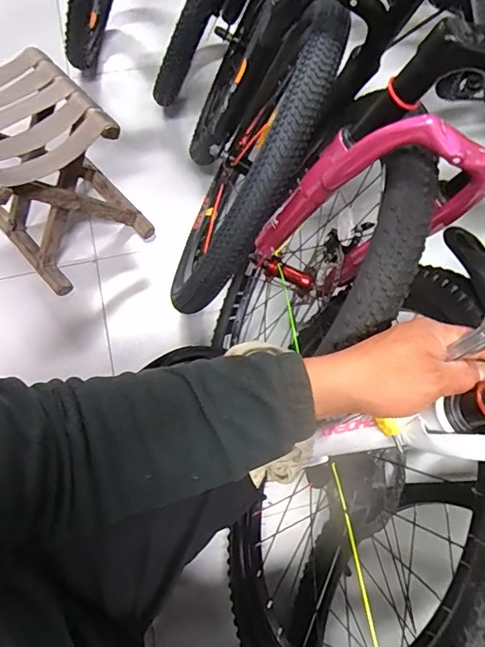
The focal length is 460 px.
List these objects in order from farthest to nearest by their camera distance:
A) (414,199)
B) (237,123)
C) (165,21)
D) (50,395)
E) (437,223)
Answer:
1. (165,21)
2. (237,123)
3. (437,223)
4. (414,199)
5. (50,395)

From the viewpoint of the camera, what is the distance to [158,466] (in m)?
0.345

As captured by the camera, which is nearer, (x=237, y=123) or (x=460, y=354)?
(x=460, y=354)

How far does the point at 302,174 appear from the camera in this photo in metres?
0.548

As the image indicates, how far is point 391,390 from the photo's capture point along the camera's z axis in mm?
344

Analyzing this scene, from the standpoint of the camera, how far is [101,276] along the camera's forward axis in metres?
0.992

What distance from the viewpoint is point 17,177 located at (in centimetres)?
73.4

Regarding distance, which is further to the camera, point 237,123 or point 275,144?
point 237,123

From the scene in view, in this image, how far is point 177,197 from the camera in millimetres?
1073

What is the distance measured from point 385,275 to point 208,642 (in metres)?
0.647

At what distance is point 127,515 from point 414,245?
13.96 inches

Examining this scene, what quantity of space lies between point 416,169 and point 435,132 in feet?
0.119

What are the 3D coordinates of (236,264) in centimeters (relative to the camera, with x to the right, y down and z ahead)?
(-0.8, -7.9, 61.0)

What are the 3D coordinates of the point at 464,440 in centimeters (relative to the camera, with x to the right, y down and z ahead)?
(16.8, 8.9, 34.8)

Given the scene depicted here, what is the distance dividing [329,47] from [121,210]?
584 mm

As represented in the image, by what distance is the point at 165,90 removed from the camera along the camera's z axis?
1033mm

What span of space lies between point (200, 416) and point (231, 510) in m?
0.184

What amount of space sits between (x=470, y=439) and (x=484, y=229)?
2.803 ft

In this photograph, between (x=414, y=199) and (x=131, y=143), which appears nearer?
(x=414, y=199)

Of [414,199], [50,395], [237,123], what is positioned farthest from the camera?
[237,123]

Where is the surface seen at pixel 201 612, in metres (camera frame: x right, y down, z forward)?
(-0.065, 0.462, 0.729)

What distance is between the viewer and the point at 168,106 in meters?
1.167

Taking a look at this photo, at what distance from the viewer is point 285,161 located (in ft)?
1.770
